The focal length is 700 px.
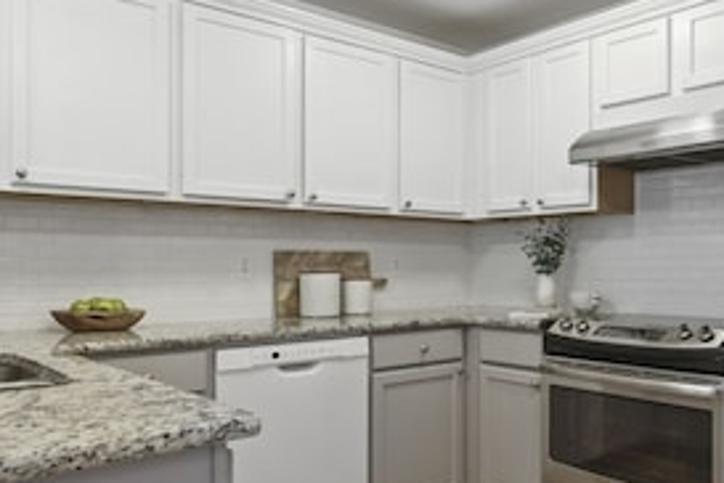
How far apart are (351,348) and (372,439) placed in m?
0.40

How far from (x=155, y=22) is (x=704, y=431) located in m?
2.52

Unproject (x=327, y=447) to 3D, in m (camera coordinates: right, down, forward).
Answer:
(-0.12, 0.83, 2.82)

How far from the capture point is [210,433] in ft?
3.57

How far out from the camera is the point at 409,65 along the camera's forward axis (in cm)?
352

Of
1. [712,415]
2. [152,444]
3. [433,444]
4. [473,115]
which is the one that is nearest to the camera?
[152,444]

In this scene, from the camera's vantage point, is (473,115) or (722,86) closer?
(722,86)

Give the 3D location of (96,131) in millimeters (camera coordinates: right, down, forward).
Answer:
(-925, -391, 2762)

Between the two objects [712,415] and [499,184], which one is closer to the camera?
[712,415]

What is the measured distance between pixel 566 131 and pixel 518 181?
364 millimetres

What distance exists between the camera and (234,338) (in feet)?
8.69

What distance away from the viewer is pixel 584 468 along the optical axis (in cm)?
257

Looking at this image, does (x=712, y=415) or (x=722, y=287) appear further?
(x=722, y=287)

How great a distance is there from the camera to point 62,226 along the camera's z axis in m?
3.03

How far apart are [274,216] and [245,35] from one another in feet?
2.78

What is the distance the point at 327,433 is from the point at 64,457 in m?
1.93

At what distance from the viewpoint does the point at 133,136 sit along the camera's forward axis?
9.28 feet

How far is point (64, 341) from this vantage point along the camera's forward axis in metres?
2.58

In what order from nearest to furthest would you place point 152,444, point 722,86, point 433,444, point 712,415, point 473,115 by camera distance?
point 152,444, point 712,415, point 722,86, point 433,444, point 473,115

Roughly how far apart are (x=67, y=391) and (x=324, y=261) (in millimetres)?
2247

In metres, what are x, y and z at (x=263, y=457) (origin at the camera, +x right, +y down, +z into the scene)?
(-0.34, 0.81, 2.67)

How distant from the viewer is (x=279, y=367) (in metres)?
2.75

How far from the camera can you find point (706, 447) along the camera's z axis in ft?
7.11
